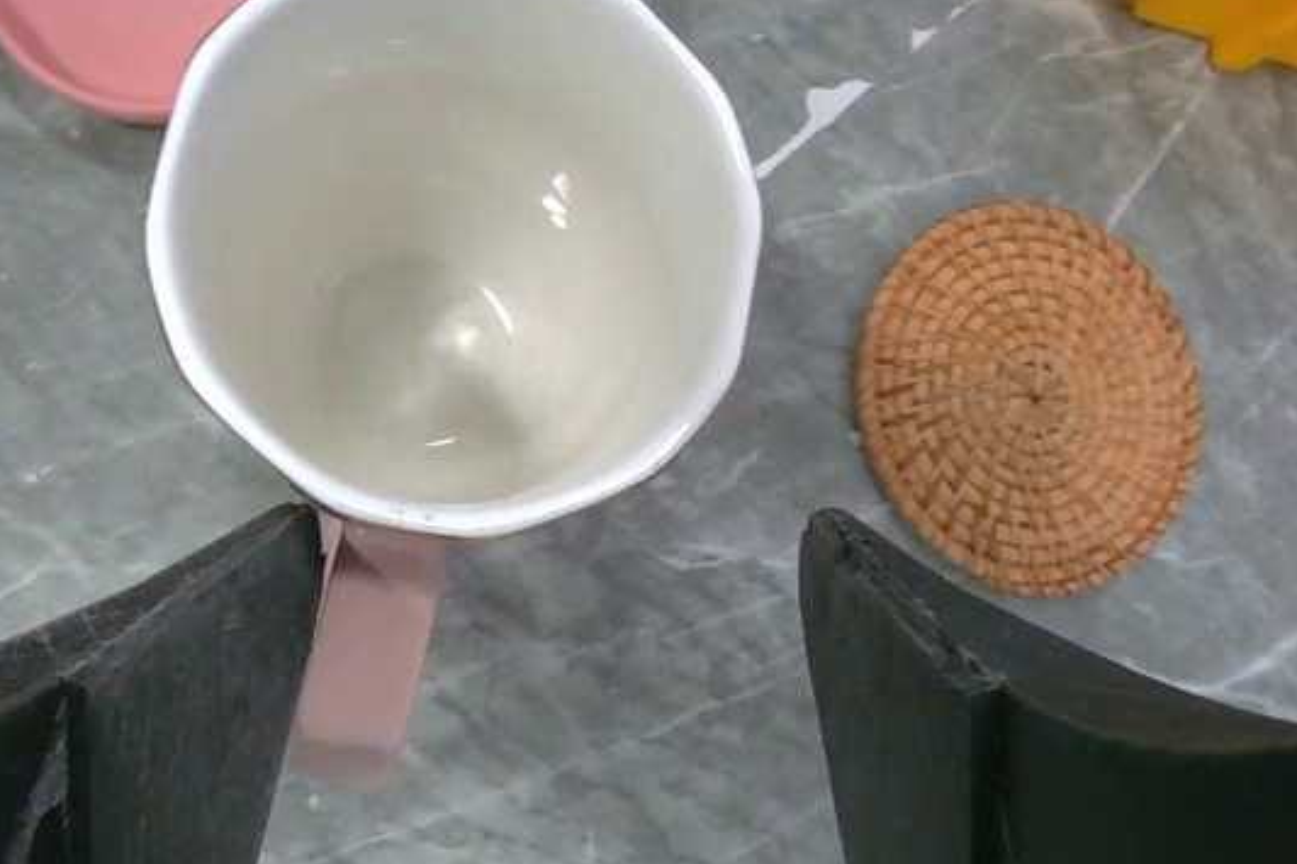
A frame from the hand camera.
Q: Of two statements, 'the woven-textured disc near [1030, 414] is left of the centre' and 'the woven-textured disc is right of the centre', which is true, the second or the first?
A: the second
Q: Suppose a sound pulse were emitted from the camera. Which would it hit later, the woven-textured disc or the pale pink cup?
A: the woven-textured disc
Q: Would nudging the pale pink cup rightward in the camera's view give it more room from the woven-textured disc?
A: no
